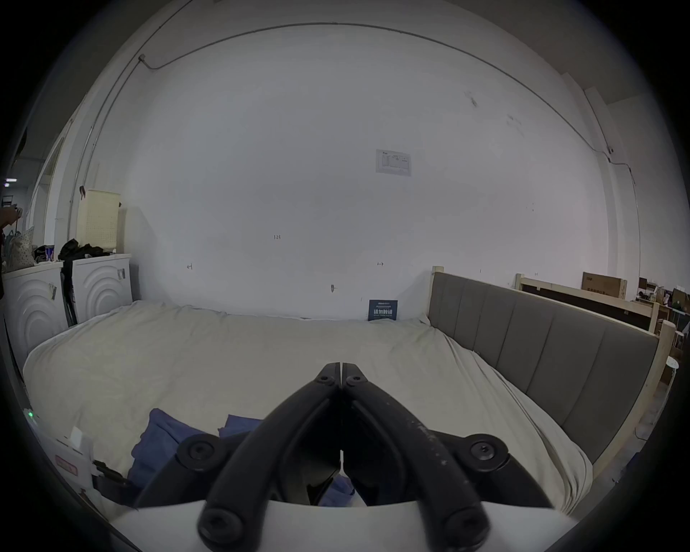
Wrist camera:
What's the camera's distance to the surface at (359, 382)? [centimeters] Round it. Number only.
9
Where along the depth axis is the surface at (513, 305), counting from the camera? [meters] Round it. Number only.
0.49
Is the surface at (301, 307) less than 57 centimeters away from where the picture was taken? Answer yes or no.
No
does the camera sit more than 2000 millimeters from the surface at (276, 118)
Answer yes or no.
No
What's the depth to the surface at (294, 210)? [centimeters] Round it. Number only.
112
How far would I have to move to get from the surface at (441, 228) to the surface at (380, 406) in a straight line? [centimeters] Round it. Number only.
131
